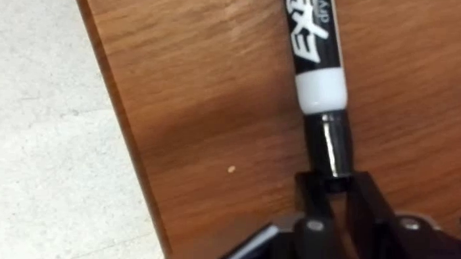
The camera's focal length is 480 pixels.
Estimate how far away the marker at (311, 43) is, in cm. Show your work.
Actual span ≈ 1.6 cm
Opposite edges: (291, 47), (339, 40)
Span in pixels = sqrt((339 - 291)^2 + (47 - 40)^2) = 49 px
Distance from the camera = focal length * actual span / span in pixels = 480 * 1.6 / 49 = 15.7 cm
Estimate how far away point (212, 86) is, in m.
0.179
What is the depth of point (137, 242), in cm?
92.8
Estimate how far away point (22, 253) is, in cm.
94.2
